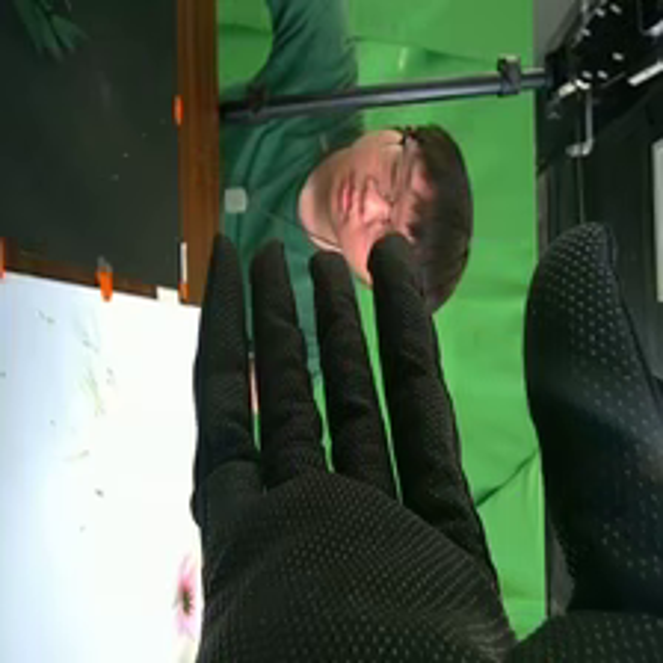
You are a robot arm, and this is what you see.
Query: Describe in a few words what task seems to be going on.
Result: Reaching out an open gloved hand, perhaps testing it
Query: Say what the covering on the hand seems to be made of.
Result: It seems to be made of dark fabric with a pattern of small dots.
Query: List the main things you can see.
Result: I can see a black gloved hand, a person in a green top, a green backdrop, a dark pole, a pink flower on a white surface, a dark panel with a brown edge, and some black equipment.
Query: how far apart point (78, 279) and point (128, 276)
Measure in cm. Leave out the unit.
Result: 5.2
